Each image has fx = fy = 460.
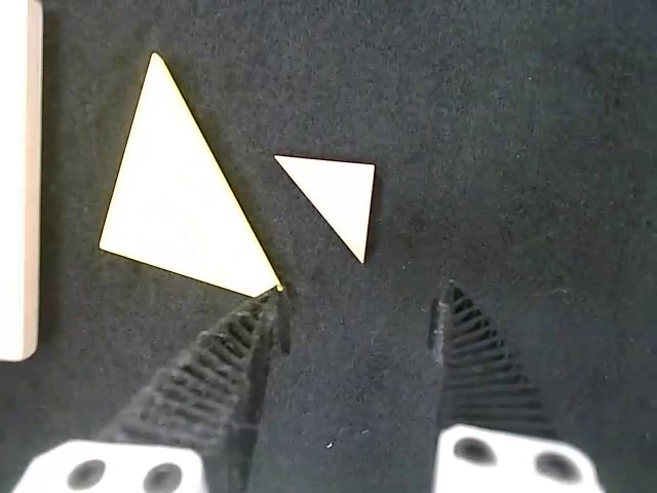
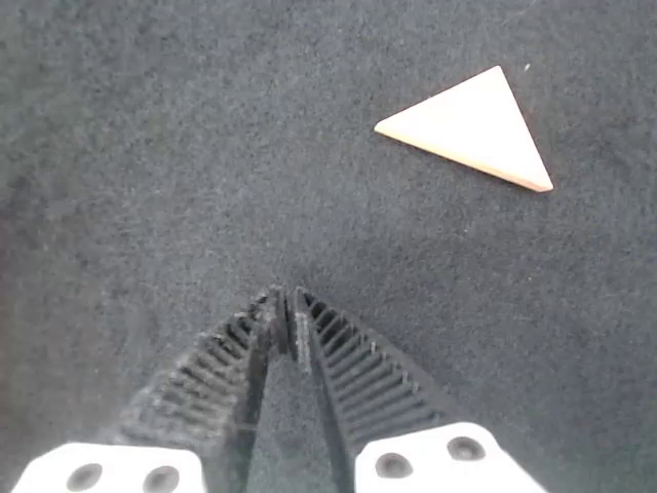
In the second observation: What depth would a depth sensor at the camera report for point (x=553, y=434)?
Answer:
5.4 inches
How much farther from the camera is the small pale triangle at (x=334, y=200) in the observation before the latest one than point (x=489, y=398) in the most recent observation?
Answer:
1.3 inches
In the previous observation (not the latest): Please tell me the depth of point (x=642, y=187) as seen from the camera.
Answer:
7.0 inches
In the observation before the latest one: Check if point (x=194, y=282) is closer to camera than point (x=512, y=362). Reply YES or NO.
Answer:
NO
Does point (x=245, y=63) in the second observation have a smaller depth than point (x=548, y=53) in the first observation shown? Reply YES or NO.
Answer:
YES
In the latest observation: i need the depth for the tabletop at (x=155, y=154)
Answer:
5.0 inches
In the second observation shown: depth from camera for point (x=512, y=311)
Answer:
5.3 inches
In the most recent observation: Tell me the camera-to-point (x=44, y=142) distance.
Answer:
5.0 inches
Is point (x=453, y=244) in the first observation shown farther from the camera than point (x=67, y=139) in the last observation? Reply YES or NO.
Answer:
YES
